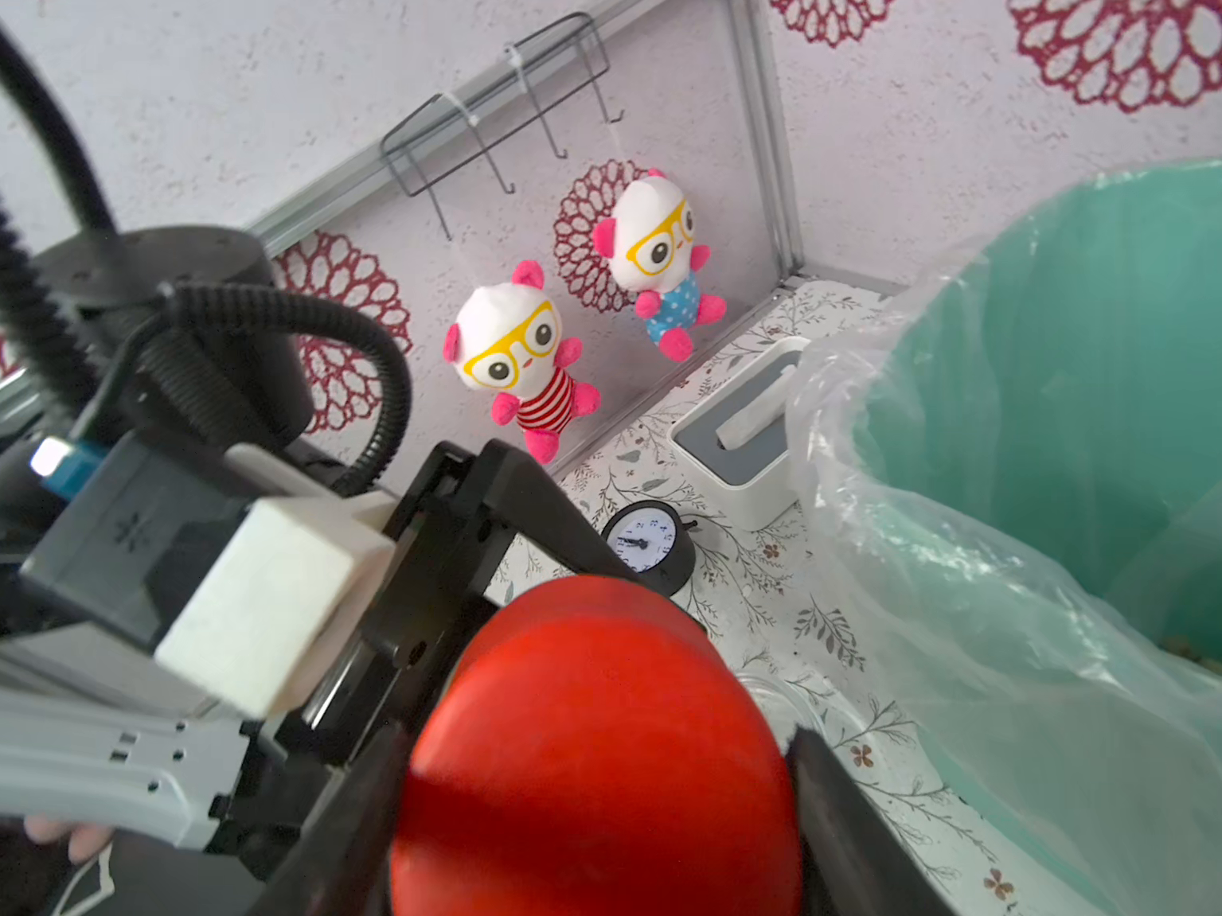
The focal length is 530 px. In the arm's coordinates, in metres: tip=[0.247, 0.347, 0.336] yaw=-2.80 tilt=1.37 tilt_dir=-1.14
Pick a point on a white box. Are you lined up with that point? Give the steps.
White box: pixel (743, 424)
Going straight down, the gripper lands at: (603, 765)
Gap right in the picture: about 0.040 m
Gap up in the picture: about 0.365 m
Picture right, in the arm's axes = (cos(yaw), sin(yaw)) = (cos(-2.80), sin(-2.80)) = (-0.942, -0.335)
Picture up, in the arm's axes = (-sin(yaw), cos(yaw)) = (0.335, -0.942)
Move = gap right * picture right + gap up * picture up = 0.040 * (-0.942, -0.335) + 0.365 * (0.335, -0.942) = (0.085, -0.357) m
Goal = tip + move = (0.247, 0.347) + (0.085, -0.357) = (0.332, -0.010) m
Length of the move = sqrt(0.085^2 + (-0.357)^2) = 0.367 m
Lined up (within 0.02 m)? 0.367 >= 0.02, so no
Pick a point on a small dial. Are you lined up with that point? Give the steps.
Small dial: pixel (647, 540)
Going straight down, the gripper lands at: (603, 765)
Gap right in the picture: about -0.074 m, ignoring height (the point only appears right of the landing spot because of the viewpoint)
Gap up in the picture: about 0.306 m
Picture right, in the arm's axes = (cos(yaw), sin(yaw)) = (cos(-2.80), sin(-2.80)) = (-0.942, -0.335)
Picture up, in the arm's axes = (-sin(yaw), cos(yaw)) = (0.335, -0.942)
Move = gap right * picture right + gap up * picture up = -0.074 * (-0.942, -0.335) + 0.306 * (0.335, -0.942) = (0.172, -0.263) m
Goal = tip + move = (0.247, 0.347) + (0.172, -0.263) = (0.419, 0.084) m
Length of the move = sqrt(0.172^2 + (-0.263)^2) = 0.314 m
Lined up (within 0.02 m)? 0.314 >= 0.02, so no
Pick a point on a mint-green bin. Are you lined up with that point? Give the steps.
Mint-green bin: pixel (1164, 365)
Going straight down, the gripper lands at: (603, 765)
Gap right in the picture: about 0.235 m
Gap up in the picture: about 0.187 m
Picture right, in the arm's axes = (cos(yaw), sin(yaw)) = (cos(-2.80), sin(-2.80)) = (-0.942, -0.335)
Picture up, in the arm's axes = (-sin(yaw), cos(yaw)) = (0.335, -0.942)
Move = gap right * picture right + gap up * picture up = 0.235 * (-0.942, -0.335) + 0.187 * (0.335, -0.942) = (-0.159, -0.255) m
Goal = tip + move = (0.247, 0.347) + (-0.159, -0.255) = (0.088, 0.092) m
Length of the move = sqrt((-0.159)^2 + (-0.255)^2) = 0.301 m
Lined up (within 0.02 m)? 0.301 >= 0.02, so no
